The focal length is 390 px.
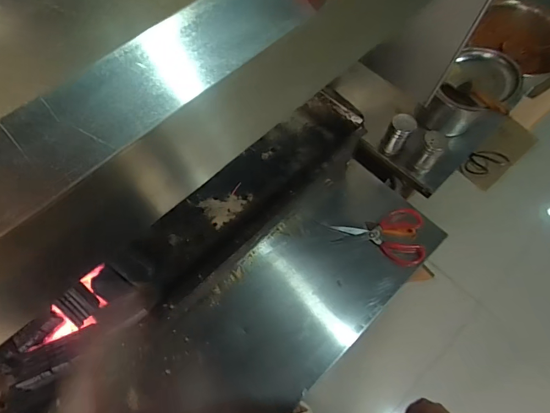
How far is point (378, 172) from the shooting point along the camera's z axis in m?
0.918

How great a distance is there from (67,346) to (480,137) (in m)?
0.909

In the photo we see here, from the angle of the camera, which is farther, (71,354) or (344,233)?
(344,233)

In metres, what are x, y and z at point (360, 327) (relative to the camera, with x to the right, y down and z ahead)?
(0.159, 0.226, 0.735)

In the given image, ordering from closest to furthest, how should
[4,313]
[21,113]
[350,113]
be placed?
[21,113], [4,313], [350,113]

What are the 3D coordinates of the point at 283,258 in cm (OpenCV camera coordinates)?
(1.7, 10.5, 78.4)

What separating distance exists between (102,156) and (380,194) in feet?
2.491

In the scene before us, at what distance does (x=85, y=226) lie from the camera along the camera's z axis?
586 millimetres

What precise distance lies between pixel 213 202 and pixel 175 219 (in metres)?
0.078

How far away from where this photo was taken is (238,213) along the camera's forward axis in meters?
0.716

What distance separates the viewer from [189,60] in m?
0.178

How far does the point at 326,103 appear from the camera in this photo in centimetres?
77.8

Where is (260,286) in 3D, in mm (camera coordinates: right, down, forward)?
(-29, 158, 768)

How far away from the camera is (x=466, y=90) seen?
2.566ft

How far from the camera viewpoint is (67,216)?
0.578 meters

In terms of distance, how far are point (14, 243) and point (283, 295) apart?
47.2 cm

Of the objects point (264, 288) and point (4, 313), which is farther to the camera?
point (264, 288)

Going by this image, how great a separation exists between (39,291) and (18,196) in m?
0.476

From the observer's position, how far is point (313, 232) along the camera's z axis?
803 mm

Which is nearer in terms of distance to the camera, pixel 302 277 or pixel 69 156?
pixel 69 156

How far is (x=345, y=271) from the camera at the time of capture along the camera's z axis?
772 mm

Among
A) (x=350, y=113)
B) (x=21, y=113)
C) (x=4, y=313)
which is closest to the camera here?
(x=21, y=113)

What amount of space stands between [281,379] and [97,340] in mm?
328
